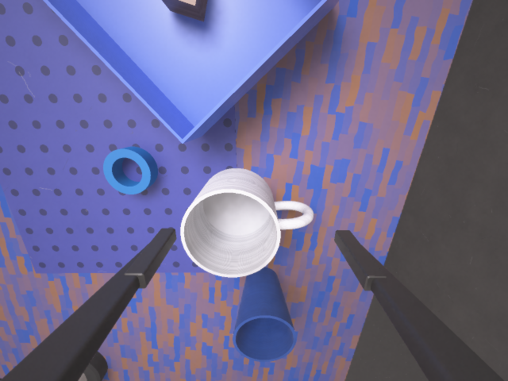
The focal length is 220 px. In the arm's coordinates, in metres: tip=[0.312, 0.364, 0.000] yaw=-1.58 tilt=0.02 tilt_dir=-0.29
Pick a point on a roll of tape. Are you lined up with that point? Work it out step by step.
Roll of tape: at (119, 175)
Spot straight below the gripper: (255, 198)
Gap right in the image: about -0.152 m
Gap up in the image: about 0.001 m
Image right, in the arm's axes = (cos(yaw), sin(yaw)) = (cos(-1.58), sin(-1.58)) = (-0.009, -1.000)
Image up, in the arm's axes = (-sin(yaw), cos(yaw)) = (1.000, -0.009)
Move = gap right * image right + gap up * image up = -0.152 * (-0.009, -1.000) + 0.001 * (1.000, -0.009) = (0.002, 0.152) m
Target = tip + move = (0.312, 0.364) + (0.002, 0.152) = (0.314, 0.516) m
Distance to move = sqrt(0.002^2 + 0.152^2) = 0.152 m
Lined up (within 0.02 m)? 0.152 >= 0.02, so no
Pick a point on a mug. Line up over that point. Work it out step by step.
Mug: at (236, 224)
Spot straight below the gripper: (255, 198)
Gap right in the image: about -0.022 m
Gap up in the image: about -0.062 m
Image right, in the arm's axes = (cos(yaw), sin(yaw)) = (cos(-1.58), sin(-1.58)) = (-0.009, -1.000)
Image up, in the arm's axes = (-sin(yaw), cos(yaw)) = (1.000, -0.009)
Move = gap right * image right + gap up * image up = -0.022 * (-0.009, -1.000) + (-0.062) * (1.000, -0.009) = (-0.062, 0.023) m
Target = tip + move = (0.312, 0.364) + (-0.062, 0.023) = (0.250, 0.387) m
Distance to move = sqrt((-0.062)^2 + 0.023^2) = 0.066 m
Lined up before moving (within 0.02 m)? 0.066 >= 0.02, so no
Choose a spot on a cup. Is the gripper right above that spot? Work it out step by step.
Cup: at (263, 331)
Spot straight below the gripper: (255, 198)
Gap right in the image: about 0.012 m
Gap up in the image: about -0.177 m
Image right, in the arm's axes = (cos(yaw), sin(yaw)) = (cos(-1.58), sin(-1.58)) = (-0.009, -1.000)
Image up, in the arm's axes = (-sin(yaw), cos(yaw)) = (1.000, -0.009)
Move = gap right * image right + gap up * image up = 0.012 * (-0.009, -1.000) + (-0.177) * (1.000, -0.009) = (-0.177, -0.010) m
Target = tip + move = (0.312, 0.364) + (-0.177, -0.010) = (0.135, 0.354) m
Distance to move = sqrt((-0.177)^2 + (-0.010)^2) = 0.177 m
Lined up (within 0.02 m)? 0.177 >= 0.02, so no
